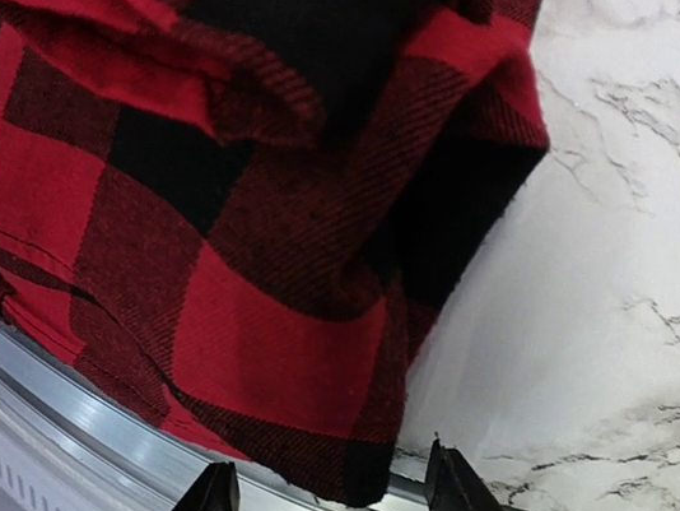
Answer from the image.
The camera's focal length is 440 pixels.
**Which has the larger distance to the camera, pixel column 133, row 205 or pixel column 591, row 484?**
pixel column 591, row 484

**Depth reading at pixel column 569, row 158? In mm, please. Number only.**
102

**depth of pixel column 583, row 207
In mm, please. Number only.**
101

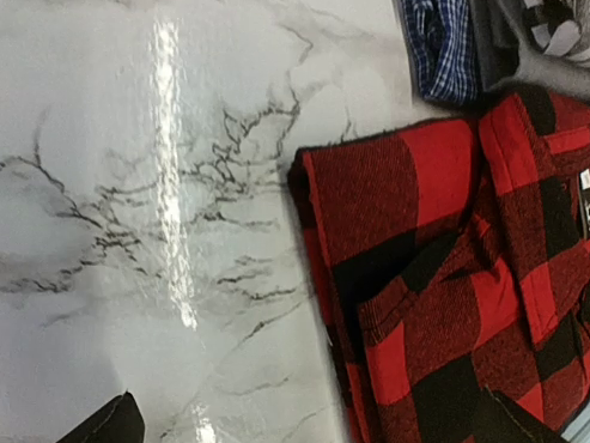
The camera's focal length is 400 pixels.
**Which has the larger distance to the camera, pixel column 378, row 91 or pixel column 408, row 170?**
pixel column 378, row 91

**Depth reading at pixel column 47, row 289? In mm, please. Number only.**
110

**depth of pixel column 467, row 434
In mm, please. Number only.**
143

